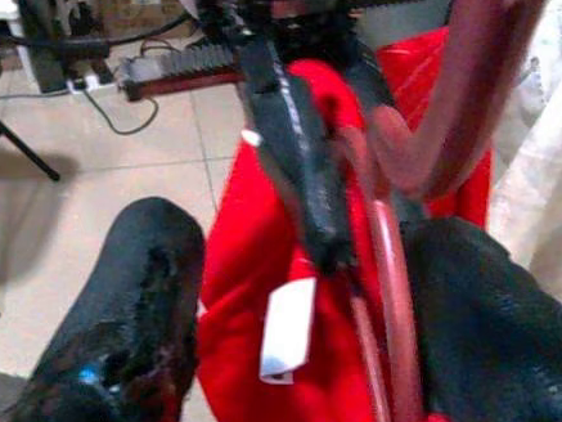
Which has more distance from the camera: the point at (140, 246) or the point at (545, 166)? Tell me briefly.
The point at (545, 166) is further.
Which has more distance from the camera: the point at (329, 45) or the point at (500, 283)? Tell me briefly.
The point at (329, 45) is further.
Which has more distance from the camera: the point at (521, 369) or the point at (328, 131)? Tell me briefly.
The point at (328, 131) is further.
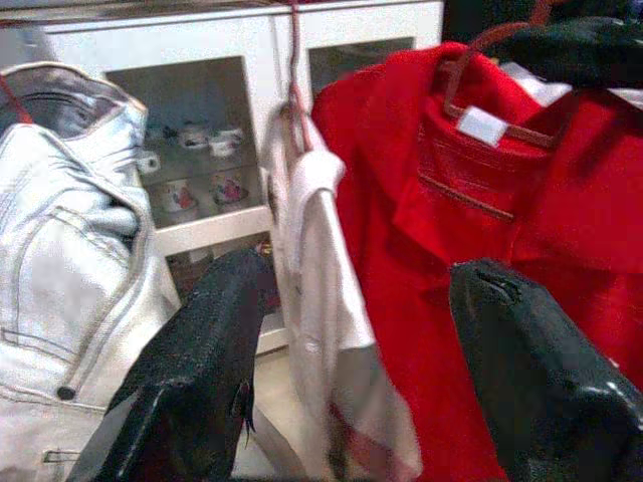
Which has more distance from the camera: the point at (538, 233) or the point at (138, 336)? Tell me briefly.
The point at (538, 233) is further.
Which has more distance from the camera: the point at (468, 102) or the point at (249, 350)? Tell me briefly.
The point at (468, 102) is further.
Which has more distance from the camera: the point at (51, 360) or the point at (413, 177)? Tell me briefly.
The point at (413, 177) is further.
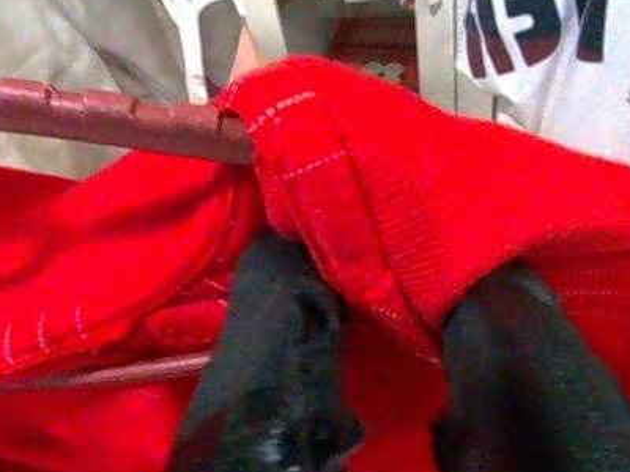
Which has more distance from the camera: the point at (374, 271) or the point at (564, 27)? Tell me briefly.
The point at (564, 27) is further.
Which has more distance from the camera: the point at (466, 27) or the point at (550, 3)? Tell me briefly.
The point at (466, 27) is further.
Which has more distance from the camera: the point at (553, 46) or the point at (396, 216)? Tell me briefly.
The point at (553, 46) is further.
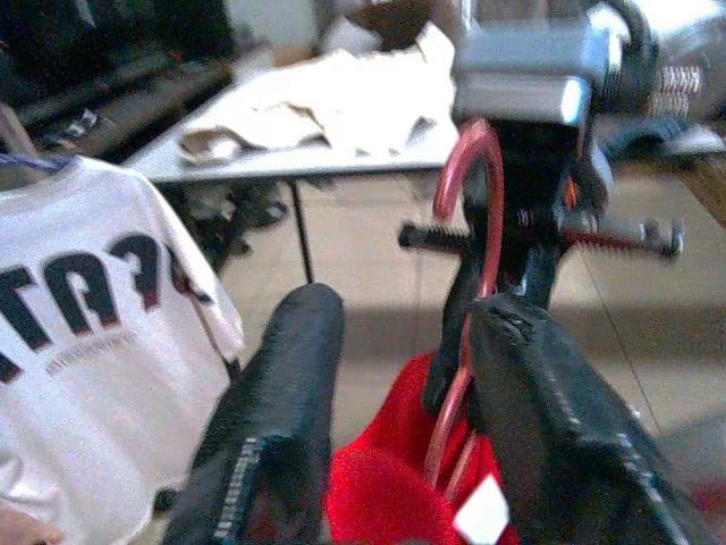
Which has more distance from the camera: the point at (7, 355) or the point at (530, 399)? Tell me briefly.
The point at (7, 355) is further.
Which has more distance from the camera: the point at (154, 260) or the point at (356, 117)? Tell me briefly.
The point at (356, 117) is further.
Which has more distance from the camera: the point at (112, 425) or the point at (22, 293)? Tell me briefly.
The point at (112, 425) is further.
